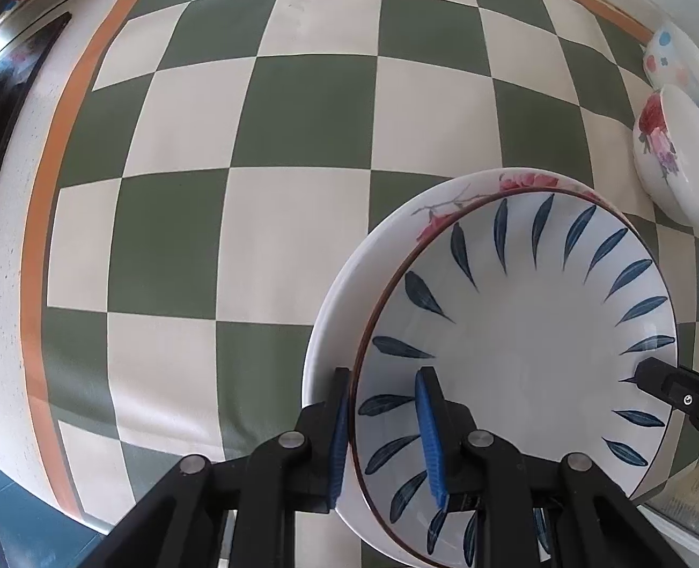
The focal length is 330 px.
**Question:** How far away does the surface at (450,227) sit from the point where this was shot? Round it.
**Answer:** Around 5 inches.

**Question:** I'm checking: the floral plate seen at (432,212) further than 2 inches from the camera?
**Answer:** yes

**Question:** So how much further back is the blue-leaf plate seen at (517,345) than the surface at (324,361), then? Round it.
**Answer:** Something like 1 inch.

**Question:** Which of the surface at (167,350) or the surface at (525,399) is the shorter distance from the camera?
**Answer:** The nearer one is the surface at (525,399).

